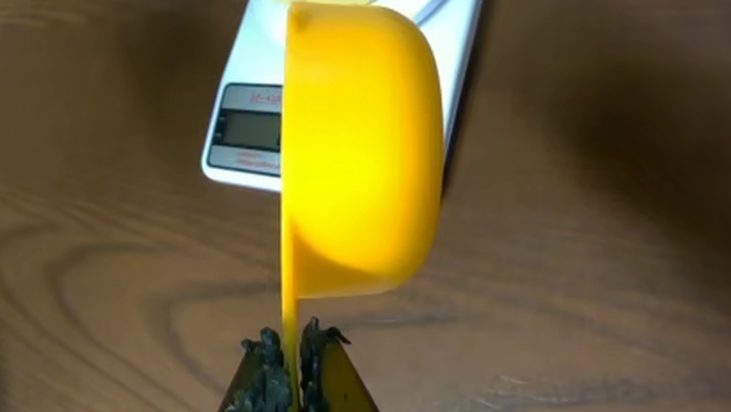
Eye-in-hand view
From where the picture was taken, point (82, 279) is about 381 mm away.
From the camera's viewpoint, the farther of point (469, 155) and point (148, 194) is point (148, 194).
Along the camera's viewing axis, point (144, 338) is 346 mm out.
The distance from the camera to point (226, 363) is 321 mm.
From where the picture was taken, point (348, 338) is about 300 mm away.
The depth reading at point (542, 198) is 287 mm.
